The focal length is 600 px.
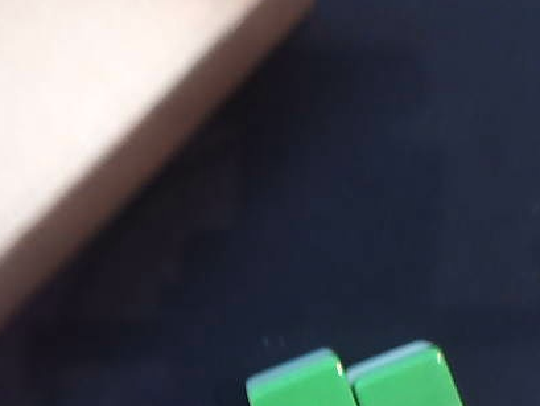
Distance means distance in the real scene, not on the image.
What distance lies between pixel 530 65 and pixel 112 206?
172 mm

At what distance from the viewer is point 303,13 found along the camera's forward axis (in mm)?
229

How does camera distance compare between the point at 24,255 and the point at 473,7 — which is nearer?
the point at 24,255

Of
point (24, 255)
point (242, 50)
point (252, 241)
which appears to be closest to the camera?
point (24, 255)

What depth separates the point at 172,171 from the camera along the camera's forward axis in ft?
0.730

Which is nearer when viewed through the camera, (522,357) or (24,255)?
(24,255)

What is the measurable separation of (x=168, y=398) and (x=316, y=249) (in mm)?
74

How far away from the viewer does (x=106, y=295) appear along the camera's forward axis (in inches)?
8.46

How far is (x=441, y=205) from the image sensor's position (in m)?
0.229

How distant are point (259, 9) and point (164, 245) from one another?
0.090 meters

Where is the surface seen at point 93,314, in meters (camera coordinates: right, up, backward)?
(-0.062, -0.039, -0.214)

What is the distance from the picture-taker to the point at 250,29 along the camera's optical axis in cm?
18.3

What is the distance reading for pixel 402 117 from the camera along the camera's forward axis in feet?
0.762

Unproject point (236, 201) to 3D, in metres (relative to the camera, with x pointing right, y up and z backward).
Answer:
(-0.012, 0.000, -0.223)

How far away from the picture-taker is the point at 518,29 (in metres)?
0.241

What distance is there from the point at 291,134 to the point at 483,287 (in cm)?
9.4

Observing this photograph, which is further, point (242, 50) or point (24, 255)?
point (242, 50)

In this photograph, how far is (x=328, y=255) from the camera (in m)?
0.223

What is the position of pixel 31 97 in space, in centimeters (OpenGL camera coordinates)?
(-8.6, 3.8, -22.3)

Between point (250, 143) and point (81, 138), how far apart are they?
0.061 metres

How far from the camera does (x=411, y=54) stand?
23.6 centimetres

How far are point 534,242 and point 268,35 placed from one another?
0.421ft

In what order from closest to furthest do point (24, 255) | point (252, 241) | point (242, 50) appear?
point (24, 255)
point (242, 50)
point (252, 241)
